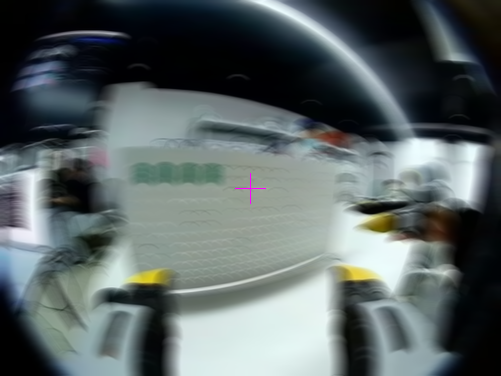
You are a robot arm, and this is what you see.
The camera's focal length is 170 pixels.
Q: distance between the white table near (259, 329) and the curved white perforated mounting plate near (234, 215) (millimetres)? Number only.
276
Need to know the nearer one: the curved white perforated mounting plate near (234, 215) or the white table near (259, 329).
white table
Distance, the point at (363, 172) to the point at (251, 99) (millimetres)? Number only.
4093
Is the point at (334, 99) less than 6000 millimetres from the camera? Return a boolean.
True
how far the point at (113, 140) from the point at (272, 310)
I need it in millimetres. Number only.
2907
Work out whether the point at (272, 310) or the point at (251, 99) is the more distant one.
point at (251, 99)
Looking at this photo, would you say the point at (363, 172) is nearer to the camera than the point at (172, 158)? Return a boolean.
False
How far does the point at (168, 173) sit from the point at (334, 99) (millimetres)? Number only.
3489
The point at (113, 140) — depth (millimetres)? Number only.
1837
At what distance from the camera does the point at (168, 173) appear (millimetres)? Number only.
318
